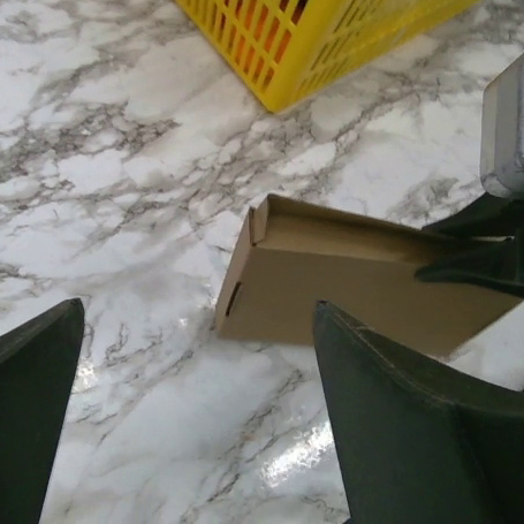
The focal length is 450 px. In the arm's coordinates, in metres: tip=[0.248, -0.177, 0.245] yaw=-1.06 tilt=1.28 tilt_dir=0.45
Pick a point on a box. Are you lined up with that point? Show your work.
Box: at (301, 253)
Where the gripper would land if lowered straight down: (151, 388)
Error right in the picture ≈ 0.077 m
Error up in the picture ≈ 0.067 m
Picture right, in the arm's axes = (cos(yaw), sin(yaw)) = (cos(-1.06), sin(-1.06)) = (0.489, -0.872)
Picture up, in the arm's axes = (-sin(yaw), cos(yaw)) = (0.872, 0.489)
Move = error right * picture right + error up * picture up = 0.077 * (0.489, -0.872) + 0.067 * (0.872, 0.489) = (0.096, -0.034) m
Target = tip + move = (0.248, -0.177) + (0.096, -0.034) = (0.344, -0.211) m
Length of the move = sqrt(0.096^2 + (-0.034)^2) = 0.102 m
Lined up (within 0.02 m)? 0.102 >= 0.02, so no
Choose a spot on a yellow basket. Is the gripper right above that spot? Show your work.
Yellow basket: at (294, 31)
Where the gripper would land if lowered straight down: (151, 388)
Error right in the picture ≈ 0.090 m
Error up in the picture ≈ 0.265 m
Picture right, in the arm's axes = (cos(yaw), sin(yaw)) = (cos(-1.06), sin(-1.06)) = (0.489, -0.872)
Picture up, in the arm's axes = (-sin(yaw), cos(yaw)) = (0.872, 0.489)
Move = error right * picture right + error up * picture up = 0.090 * (0.489, -0.872) + 0.265 * (0.872, 0.489) = (0.275, 0.051) m
Target = tip + move = (0.248, -0.177) + (0.275, 0.051) = (0.523, -0.126) m
Length of the move = sqrt(0.275^2 + 0.051^2) = 0.280 m
Lined up (within 0.02 m)? 0.280 >= 0.02, so no
